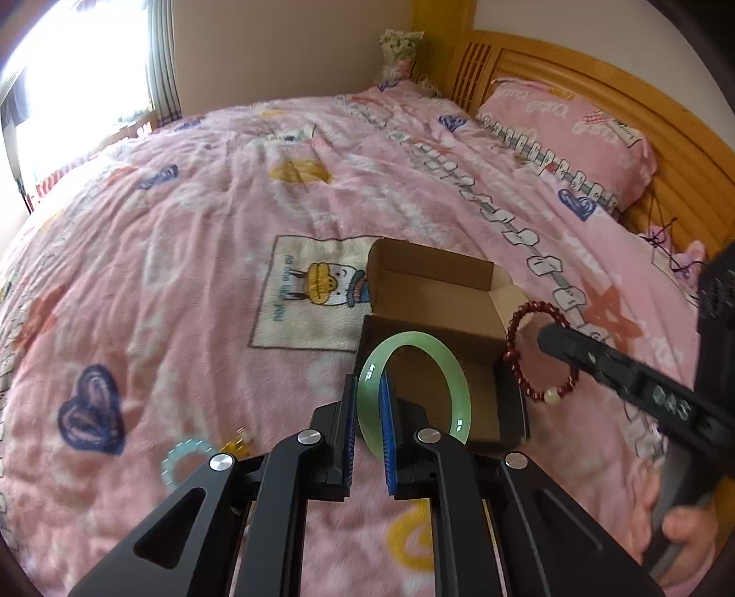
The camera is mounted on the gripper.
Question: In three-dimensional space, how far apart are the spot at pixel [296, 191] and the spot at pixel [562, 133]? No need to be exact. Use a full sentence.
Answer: The distance of the spot at pixel [296, 191] from the spot at pixel [562, 133] is about 0.80 m.

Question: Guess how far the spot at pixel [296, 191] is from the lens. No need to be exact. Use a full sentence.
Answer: The z-distance from the camera to the spot at pixel [296, 191] is 0.44 m.

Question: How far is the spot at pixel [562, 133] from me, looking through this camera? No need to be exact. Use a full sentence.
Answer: Along the camera's viewing axis, the spot at pixel [562, 133] is 0.56 m out.

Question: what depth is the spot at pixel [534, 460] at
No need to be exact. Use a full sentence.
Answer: Along the camera's viewing axis, the spot at pixel [534, 460] is 0.21 m out.

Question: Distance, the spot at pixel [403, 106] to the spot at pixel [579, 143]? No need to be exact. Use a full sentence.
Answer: Measured point to point, the spot at pixel [403, 106] and the spot at pixel [579, 143] are 0.67 m apart.

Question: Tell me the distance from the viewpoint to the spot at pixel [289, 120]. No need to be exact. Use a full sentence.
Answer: The range from the camera to the spot at pixel [289, 120] is 0.71 m.

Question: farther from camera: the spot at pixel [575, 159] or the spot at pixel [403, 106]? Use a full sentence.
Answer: When the spot at pixel [575, 159] and the spot at pixel [403, 106] are compared by camera distance, the farther is the spot at pixel [403, 106].

